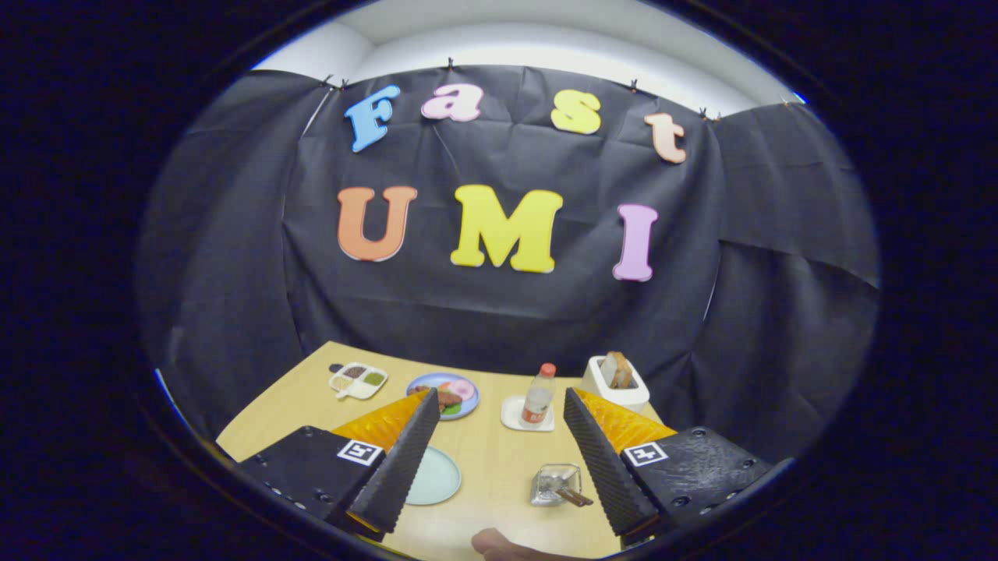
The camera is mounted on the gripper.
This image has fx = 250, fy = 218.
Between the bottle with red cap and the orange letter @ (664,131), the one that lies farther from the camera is the orange letter.
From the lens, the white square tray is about 61.4 cm away.
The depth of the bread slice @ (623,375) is 50.9 cm.
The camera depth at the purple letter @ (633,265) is 80.6 cm.
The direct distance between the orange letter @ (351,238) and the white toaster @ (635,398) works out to 102.3 cm.
